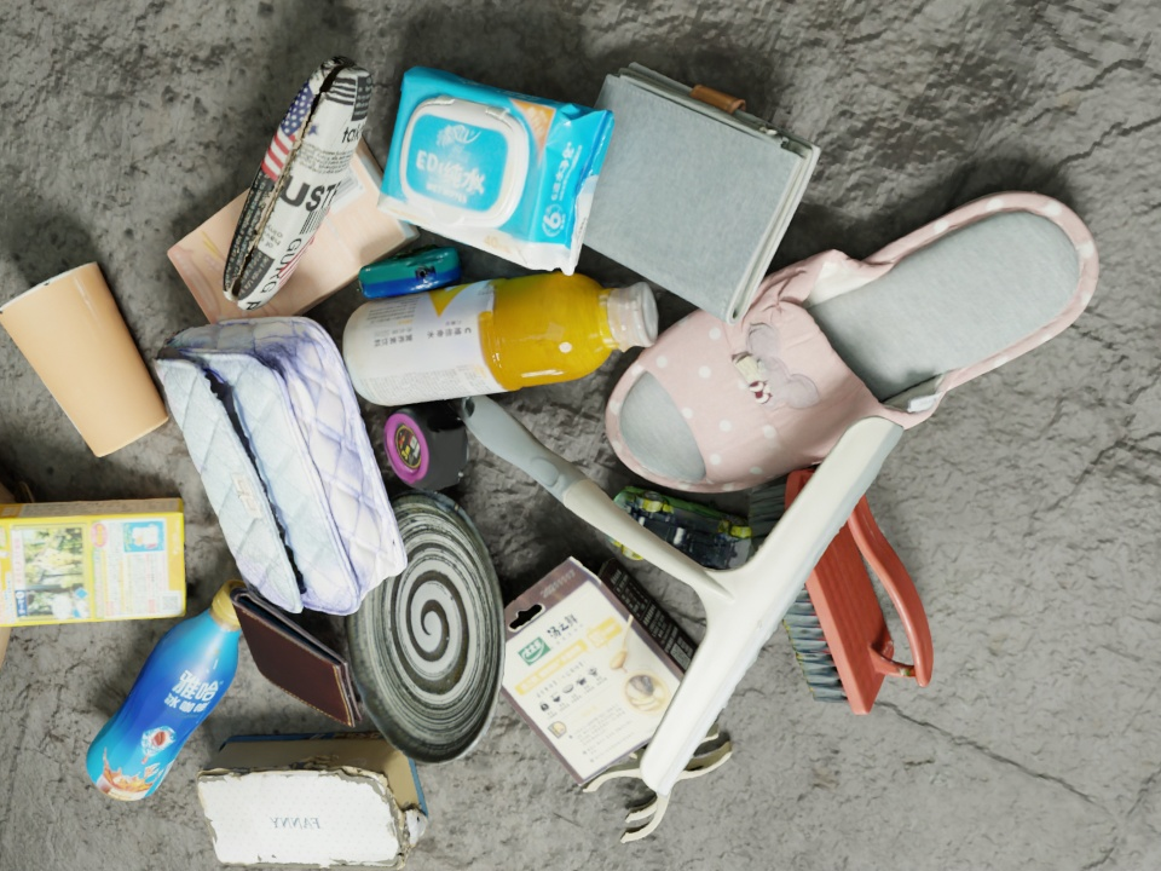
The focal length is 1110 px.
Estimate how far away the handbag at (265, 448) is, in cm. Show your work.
Edge pixels: (233, 321), (340, 615)
Actual span ≈ 20.4 cm
Span in pixels = √((340 − 233)² + (615 − 321)²) = 313 px
Distance = focal length × actual span / span in pixels = 1110 × 20.4 / 313 = 72.3 cm
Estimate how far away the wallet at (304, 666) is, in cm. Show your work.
Edge pixels: (236, 615), (360, 712)
Actual span ≈ 11.1 cm
Span in pixels = √((360 − 236)² + (712 − 615)²) = 157 px
Distance = focal length × actual span / span in pixels = 1110 × 11.1 / 157 = 78.5 cm
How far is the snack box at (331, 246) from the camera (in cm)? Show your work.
Edge pixels: (188, 291), (381, 170)
Actual span ≈ 14.9 cm
Span in pixels = √((381 − 188)² + (291 − 170)²) = 228 px
Distance = focal length × actual span / span in pixels = 1110 × 14.9 / 228 = 72.5 cm
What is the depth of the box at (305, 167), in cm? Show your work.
Edge pixels: (355, 64), (235, 305)
Actual span ≈ 16.1 cm
Span in pixels = √((355 − 235)² + (305 − 64)²) = 269 px
Distance = focal length × actual span / span in pixels = 1110 × 16.1 / 269 = 66.4 cm
